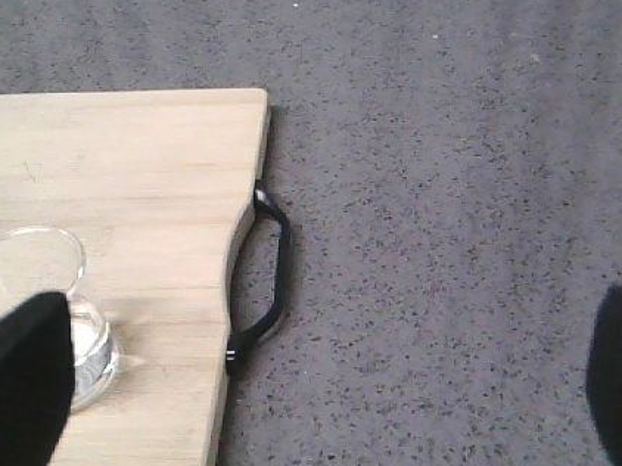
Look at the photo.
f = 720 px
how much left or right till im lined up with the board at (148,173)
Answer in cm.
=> Left by 10.5 centimeters.
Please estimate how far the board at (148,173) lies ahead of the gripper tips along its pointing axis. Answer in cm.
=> Approx. 26.9 centimeters.
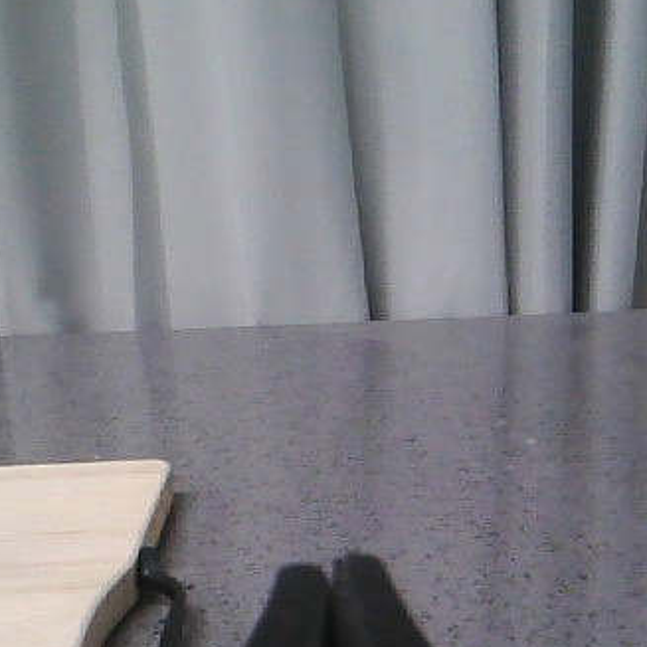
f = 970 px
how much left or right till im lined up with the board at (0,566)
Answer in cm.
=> Left by 12.1 centimeters.
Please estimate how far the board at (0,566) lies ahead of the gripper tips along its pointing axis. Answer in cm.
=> Approx. 20.9 centimeters.
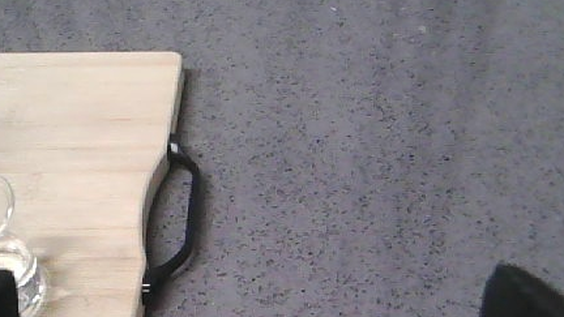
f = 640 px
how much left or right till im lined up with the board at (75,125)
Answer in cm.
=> Left by 11.0 centimeters.
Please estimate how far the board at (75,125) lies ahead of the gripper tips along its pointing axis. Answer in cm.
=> Approx. 27.1 centimeters.
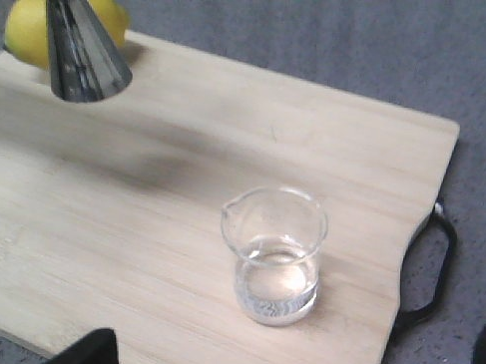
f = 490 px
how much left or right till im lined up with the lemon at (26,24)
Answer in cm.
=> Left by 19.6 centimeters.
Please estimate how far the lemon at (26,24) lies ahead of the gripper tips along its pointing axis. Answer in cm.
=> Approx. 28.8 centimeters.
